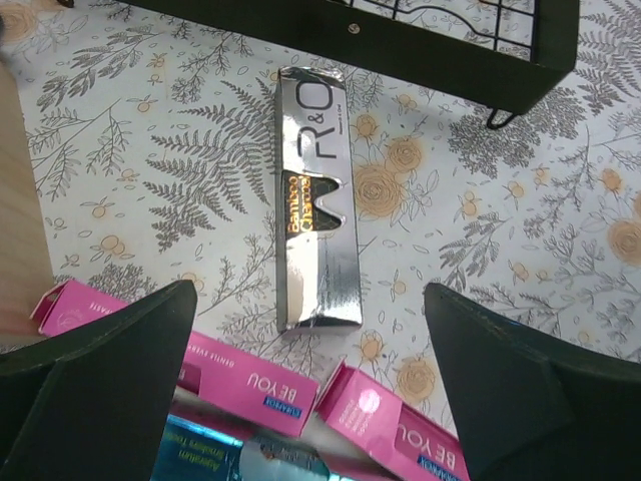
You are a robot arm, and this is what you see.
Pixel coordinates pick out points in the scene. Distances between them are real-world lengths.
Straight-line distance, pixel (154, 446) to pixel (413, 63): 0.283 m.
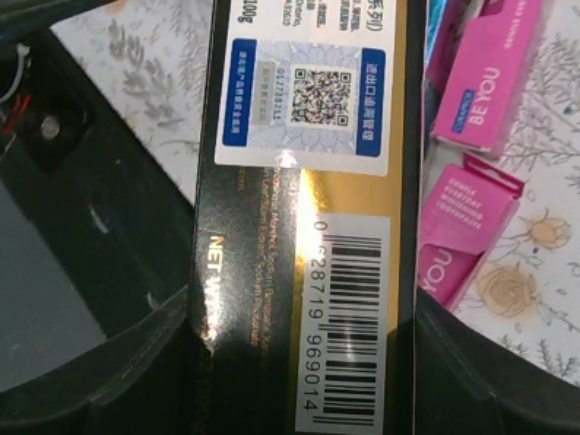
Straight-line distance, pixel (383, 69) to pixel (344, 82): 0.009 m.
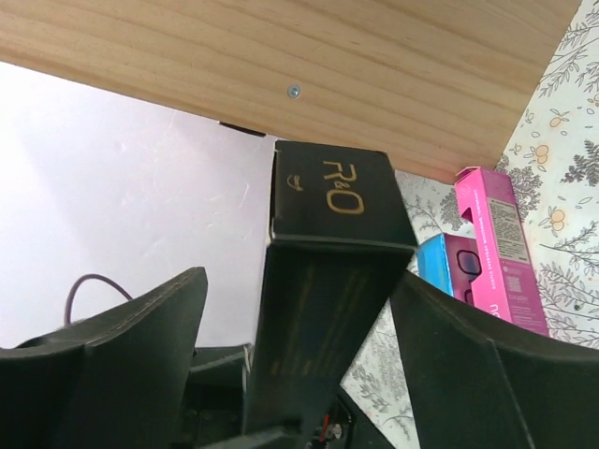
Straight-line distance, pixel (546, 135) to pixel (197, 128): 0.669 m.
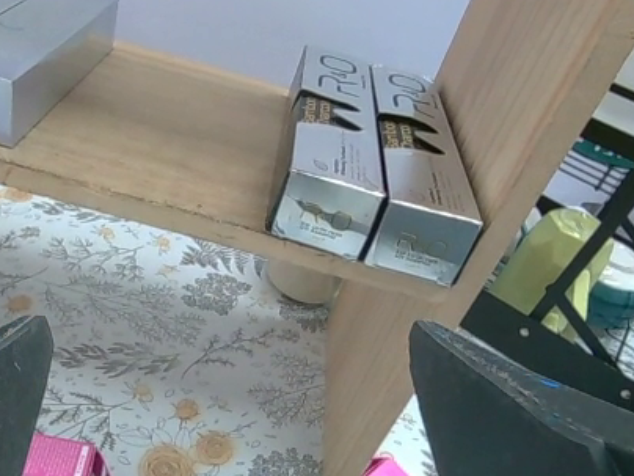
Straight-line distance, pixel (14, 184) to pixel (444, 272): 0.223 m.
